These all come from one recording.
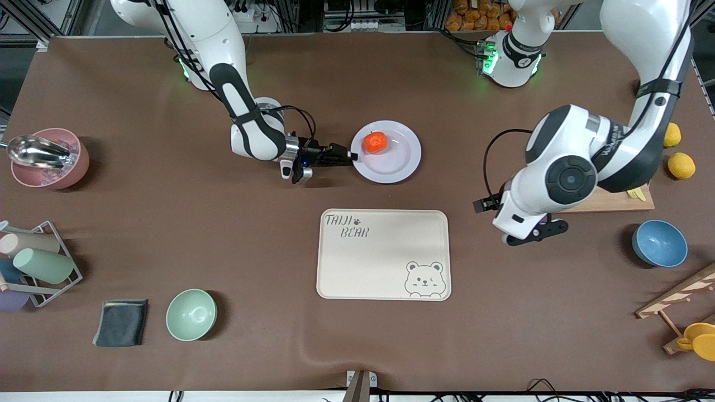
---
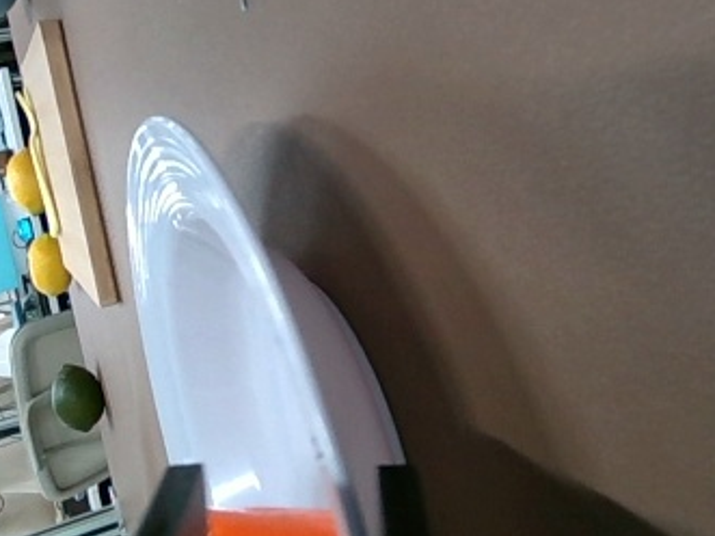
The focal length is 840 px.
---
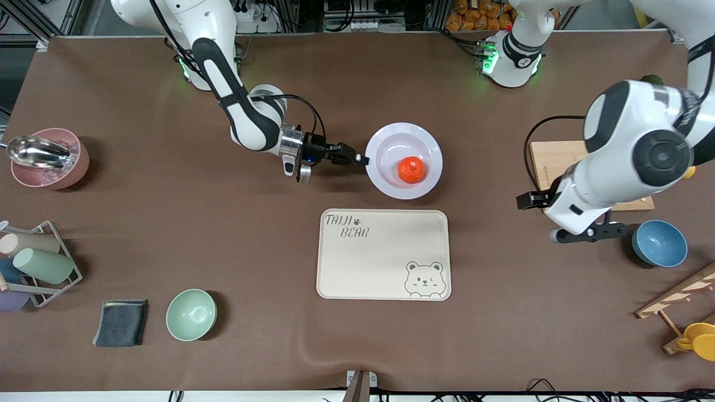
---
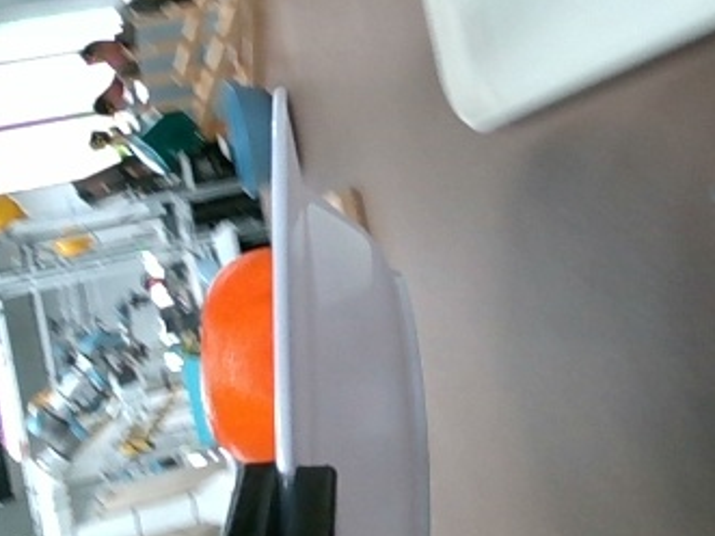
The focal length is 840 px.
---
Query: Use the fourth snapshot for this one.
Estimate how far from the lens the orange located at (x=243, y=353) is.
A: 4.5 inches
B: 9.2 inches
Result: B: 9.2 inches
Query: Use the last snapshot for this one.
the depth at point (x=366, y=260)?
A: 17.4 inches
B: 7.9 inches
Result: B: 7.9 inches
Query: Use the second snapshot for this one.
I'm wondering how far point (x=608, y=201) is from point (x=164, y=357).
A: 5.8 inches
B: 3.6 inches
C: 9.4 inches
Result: C: 9.4 inches
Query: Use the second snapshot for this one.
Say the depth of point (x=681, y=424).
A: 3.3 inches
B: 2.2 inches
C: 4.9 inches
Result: C: 4.9 inches
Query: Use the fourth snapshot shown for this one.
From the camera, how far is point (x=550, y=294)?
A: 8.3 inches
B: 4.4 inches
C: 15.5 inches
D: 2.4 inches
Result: C: 15.5 inches
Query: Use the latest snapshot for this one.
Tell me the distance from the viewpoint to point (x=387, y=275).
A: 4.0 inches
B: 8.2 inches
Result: B: 8.2 inches
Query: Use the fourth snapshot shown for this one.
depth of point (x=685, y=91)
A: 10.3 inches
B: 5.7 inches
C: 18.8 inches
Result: A: 10.3 inches
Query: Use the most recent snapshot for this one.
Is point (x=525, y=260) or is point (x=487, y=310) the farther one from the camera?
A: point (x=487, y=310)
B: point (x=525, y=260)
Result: A: point (x=487, y=310)
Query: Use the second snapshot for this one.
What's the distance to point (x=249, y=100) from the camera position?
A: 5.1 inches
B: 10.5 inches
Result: B: 10.5 inches
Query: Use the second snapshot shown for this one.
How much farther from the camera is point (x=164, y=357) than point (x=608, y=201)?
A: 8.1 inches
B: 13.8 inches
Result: A: 8.1 inches
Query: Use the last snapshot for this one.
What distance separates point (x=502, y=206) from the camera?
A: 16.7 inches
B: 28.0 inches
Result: A: 16.7 inches
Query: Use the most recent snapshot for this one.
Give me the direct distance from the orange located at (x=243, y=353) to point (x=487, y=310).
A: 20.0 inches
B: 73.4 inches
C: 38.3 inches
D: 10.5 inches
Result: D: 10.5 inches
